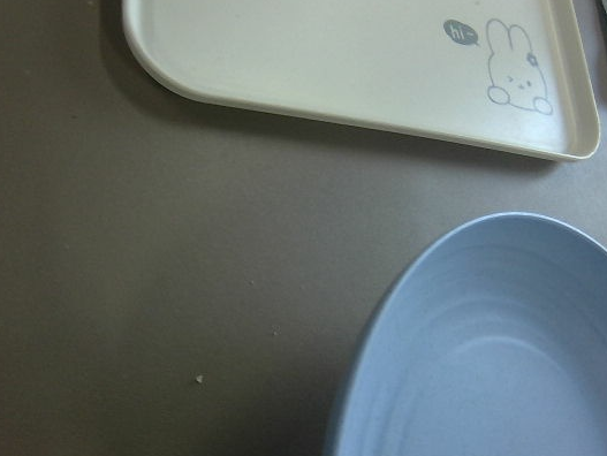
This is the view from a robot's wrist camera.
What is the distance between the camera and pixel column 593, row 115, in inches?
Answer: Approximately 14.3in.
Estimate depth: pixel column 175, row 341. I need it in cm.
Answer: Approximately 19.8cm.
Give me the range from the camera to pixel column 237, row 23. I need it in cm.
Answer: Approximately 25.0cm.
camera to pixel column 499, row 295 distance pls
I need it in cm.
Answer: Approximately 21.7cm.
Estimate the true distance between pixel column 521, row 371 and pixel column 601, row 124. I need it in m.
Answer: Approximately 0.244m.
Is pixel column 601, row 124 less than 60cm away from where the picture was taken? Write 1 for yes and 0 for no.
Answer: 1
